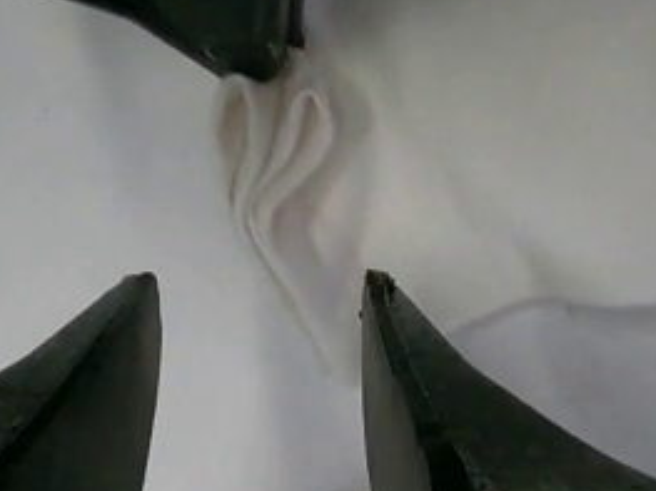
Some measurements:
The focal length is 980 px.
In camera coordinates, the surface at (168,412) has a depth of 0.232 m.
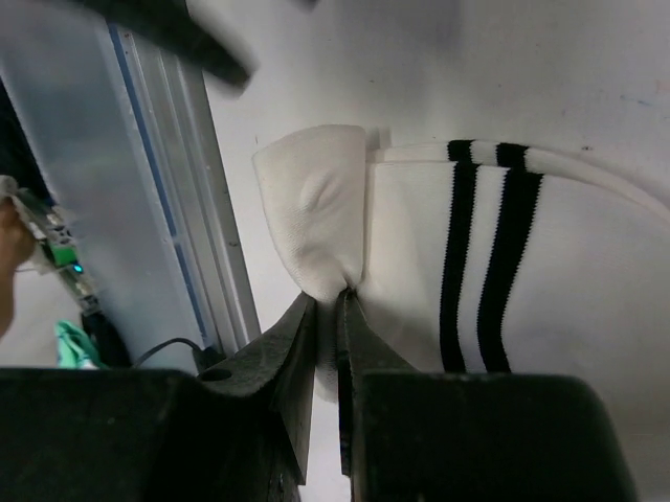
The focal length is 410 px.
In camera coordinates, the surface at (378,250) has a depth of 0.130 m.
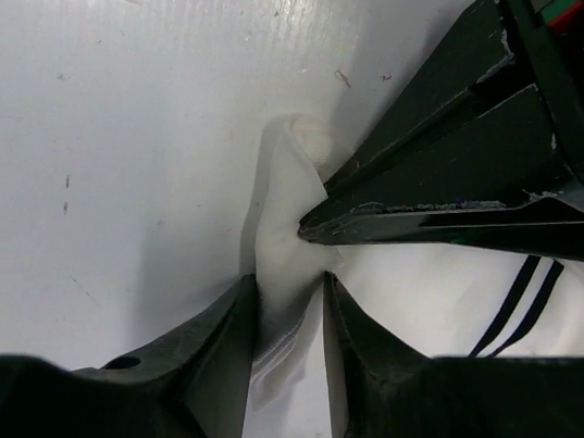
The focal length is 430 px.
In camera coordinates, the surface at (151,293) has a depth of 0.144 m.
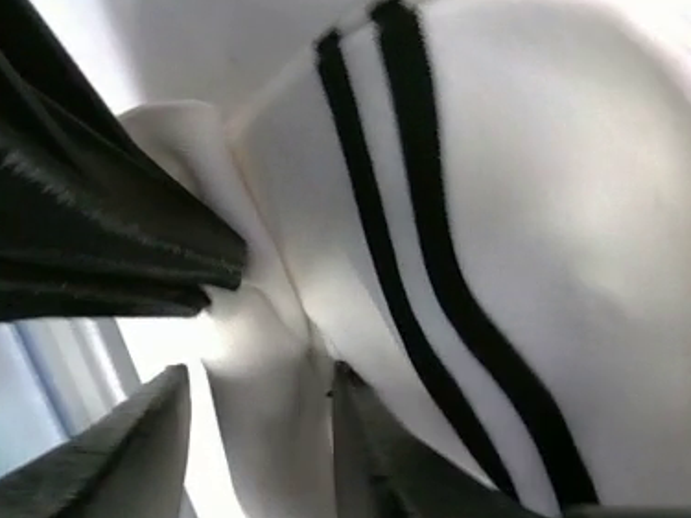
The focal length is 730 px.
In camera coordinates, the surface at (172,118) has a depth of 0.137 m.
